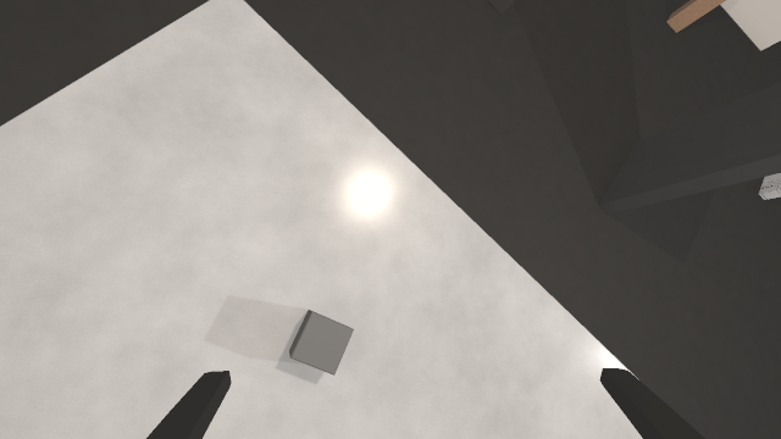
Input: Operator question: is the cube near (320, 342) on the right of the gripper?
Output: No.
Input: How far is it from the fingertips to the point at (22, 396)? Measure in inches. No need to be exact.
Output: The fingertips are 11 inches from the point at (22, 396).
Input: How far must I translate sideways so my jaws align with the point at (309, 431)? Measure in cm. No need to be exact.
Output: Just about 7 centimetres left.
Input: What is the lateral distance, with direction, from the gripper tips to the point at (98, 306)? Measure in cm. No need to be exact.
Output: Estimate: 21 centimetres left.
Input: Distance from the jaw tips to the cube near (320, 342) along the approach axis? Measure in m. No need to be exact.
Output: 0.12 metres.
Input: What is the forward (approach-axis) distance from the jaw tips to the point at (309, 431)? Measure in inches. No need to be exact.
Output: Close to 5 inches.
